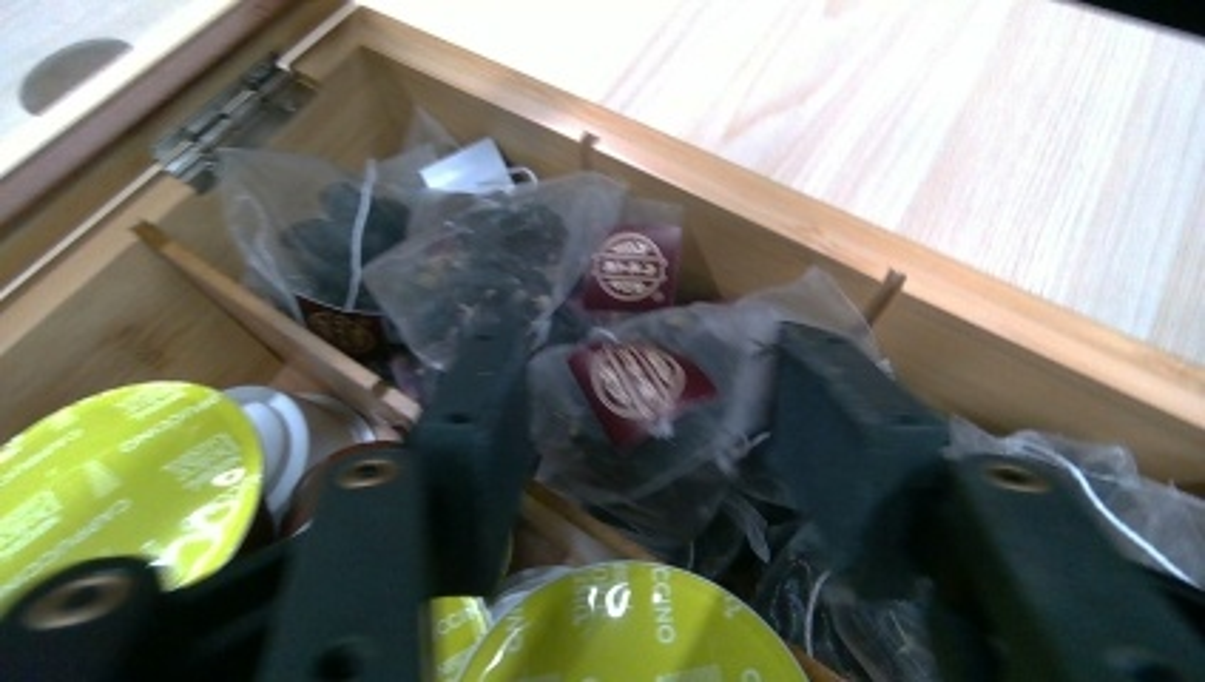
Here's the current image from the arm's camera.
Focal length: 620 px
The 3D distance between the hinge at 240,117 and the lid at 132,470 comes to 0.083 m.
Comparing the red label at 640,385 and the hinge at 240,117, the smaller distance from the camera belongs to the red label.
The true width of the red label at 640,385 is 0.018 m.
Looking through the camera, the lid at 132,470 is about 0.108 m away.
